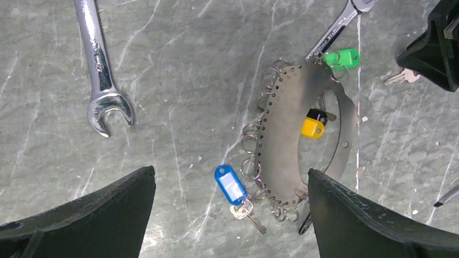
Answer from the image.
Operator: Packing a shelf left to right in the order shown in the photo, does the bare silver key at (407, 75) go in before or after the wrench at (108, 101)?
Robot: After
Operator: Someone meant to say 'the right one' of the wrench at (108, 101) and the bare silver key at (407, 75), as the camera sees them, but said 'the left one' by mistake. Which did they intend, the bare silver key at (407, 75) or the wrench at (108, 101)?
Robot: The bare silver key
